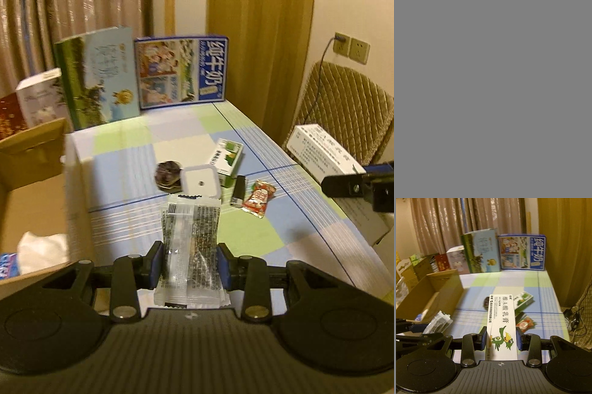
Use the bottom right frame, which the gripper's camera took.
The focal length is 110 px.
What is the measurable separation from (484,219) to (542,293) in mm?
1342

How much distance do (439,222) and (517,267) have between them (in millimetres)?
1512

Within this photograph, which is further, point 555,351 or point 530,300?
point 530,300

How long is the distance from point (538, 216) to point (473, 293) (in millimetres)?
617

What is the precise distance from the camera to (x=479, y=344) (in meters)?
0.092

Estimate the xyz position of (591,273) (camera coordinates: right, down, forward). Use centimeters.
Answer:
(79.6, -20.5, 66.0)

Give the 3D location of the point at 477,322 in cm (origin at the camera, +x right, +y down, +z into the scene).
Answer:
(-6.4, 9.9, 42.1)

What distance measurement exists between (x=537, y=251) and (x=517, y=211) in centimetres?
98.5

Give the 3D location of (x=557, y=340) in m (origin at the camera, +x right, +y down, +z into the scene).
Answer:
(0.049, 0.034, 0.072)

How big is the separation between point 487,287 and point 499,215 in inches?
46.16

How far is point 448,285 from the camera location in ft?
1.455

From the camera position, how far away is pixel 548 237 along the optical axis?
60.0 centimetres

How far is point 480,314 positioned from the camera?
1.475 feet

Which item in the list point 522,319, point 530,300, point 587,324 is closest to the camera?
point 522,319

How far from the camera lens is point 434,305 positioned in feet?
1.119

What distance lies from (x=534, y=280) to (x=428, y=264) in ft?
4.658

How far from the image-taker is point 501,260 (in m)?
0.695

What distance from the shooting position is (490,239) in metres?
0.580

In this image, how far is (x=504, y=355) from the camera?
0.105 metres

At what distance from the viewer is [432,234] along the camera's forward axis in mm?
1456

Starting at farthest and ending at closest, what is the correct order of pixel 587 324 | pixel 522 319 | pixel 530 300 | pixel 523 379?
pixel 587 324 → pixel 530 300 → pixel 522 319 → pixel 523 379

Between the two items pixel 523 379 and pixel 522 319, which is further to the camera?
pixel 522 319

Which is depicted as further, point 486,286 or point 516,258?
point 516,258
